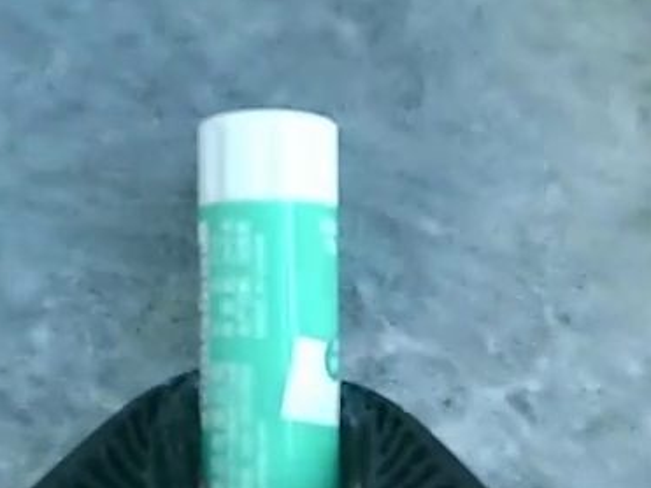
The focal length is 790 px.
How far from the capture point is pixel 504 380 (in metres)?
0.139

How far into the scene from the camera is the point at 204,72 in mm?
126

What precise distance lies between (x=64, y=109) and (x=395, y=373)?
0.070 metres

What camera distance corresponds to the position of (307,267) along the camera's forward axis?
0.355 feet

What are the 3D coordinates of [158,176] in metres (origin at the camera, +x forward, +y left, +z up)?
(0.128, 0.027, 0.011)

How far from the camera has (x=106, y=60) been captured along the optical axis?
0.407ft

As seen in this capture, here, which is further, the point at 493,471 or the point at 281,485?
the point at 493,471

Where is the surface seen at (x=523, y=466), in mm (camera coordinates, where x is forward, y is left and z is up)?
(143, -36, -40)

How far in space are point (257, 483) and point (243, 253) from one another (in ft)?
0.104

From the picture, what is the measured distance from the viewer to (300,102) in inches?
5.02

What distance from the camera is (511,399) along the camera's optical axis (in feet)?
0.460

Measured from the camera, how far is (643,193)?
135mm

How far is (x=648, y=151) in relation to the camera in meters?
0.133

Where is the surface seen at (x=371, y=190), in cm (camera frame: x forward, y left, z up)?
(13.1, -0.8, 0.9)

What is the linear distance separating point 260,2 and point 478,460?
0.285 feet

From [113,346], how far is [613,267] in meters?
0.086

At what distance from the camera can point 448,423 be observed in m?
0.140

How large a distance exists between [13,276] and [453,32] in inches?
3.23
